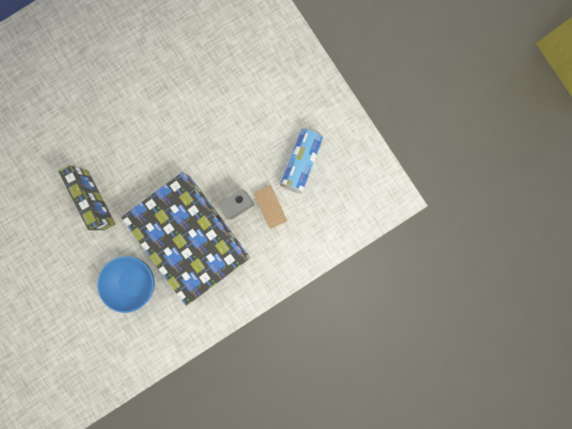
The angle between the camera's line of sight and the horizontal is 88 deg.
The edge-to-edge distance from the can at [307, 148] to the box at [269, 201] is 2cm.
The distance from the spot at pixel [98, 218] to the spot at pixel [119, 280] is 15cm.
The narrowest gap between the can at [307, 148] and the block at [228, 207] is 7cm.
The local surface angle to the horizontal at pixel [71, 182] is 0 deg.
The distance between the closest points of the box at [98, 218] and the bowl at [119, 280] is 7cm.
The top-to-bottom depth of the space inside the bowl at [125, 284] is 4cm.
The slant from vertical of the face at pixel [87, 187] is 0 deg.
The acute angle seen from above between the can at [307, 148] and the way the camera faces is 23 deg.
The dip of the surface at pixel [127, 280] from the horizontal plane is 0 deg.
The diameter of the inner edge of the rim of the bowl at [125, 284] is 11cm.
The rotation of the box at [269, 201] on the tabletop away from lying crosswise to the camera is 65 deg.
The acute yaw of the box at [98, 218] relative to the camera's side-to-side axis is 62 deg.
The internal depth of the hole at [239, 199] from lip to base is 2cm.
